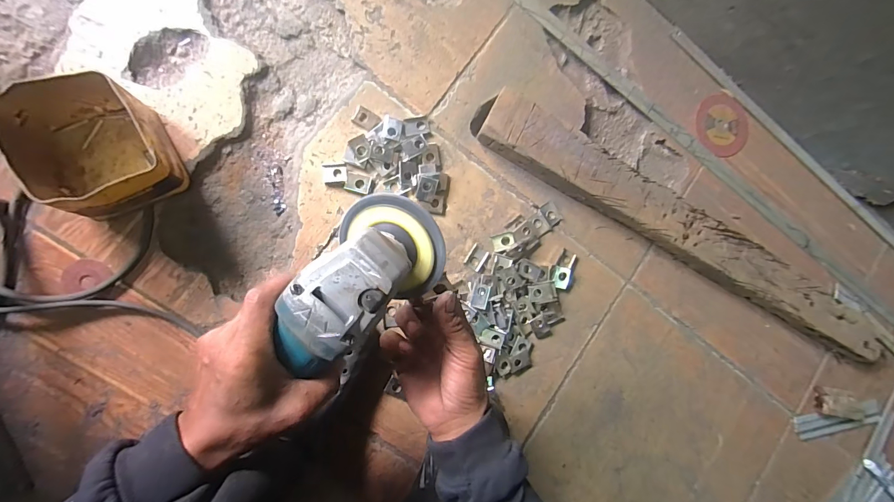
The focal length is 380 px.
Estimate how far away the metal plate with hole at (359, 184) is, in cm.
51.6
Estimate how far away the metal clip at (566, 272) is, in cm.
57.4
